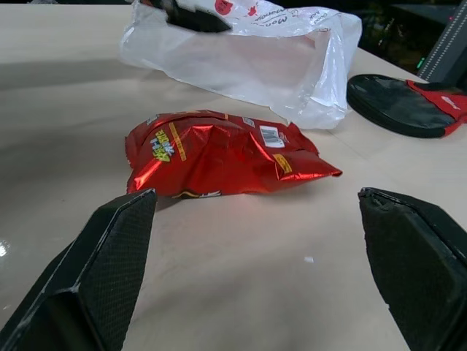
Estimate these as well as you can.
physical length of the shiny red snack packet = 186 mm.
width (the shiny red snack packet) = 77 mm.
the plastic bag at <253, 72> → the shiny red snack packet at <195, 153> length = 214 mm.
